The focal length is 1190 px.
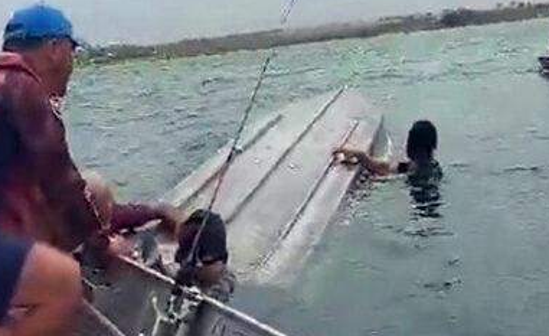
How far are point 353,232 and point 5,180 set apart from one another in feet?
35.9

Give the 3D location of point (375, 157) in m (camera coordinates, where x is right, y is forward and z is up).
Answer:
(1.81, 21.44, 0.18)

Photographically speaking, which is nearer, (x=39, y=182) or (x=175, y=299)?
(x=39, y=182)

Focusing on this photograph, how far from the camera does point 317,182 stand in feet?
57.3

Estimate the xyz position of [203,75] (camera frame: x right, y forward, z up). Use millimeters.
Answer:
(-4070, 68898, 5318)

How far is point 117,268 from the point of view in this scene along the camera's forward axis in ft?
21.1

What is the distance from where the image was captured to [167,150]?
27.7 meters

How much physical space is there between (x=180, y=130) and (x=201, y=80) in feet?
101

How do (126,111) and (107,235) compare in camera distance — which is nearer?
(107,235)

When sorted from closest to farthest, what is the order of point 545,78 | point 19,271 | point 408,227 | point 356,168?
point 19,271, point 408,227, point 356,168, point 545,78

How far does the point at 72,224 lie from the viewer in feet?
17.3

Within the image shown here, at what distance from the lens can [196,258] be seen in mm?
6209

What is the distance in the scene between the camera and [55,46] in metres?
4.91

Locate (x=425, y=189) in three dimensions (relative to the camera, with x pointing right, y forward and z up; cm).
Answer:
(244, 1919, -35)

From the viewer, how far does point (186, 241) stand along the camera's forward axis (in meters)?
6.36

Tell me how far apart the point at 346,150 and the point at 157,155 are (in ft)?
26.2

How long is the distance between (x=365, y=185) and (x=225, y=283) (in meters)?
12.8

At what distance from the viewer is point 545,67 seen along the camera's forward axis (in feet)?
122

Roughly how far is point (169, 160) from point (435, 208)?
9.12 metres

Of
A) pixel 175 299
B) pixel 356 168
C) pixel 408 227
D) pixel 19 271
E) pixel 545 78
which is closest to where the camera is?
pixel 19 271

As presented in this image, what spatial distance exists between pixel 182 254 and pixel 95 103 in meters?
48.7

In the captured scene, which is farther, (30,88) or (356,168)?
(356,168)

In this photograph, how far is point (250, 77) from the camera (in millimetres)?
60967
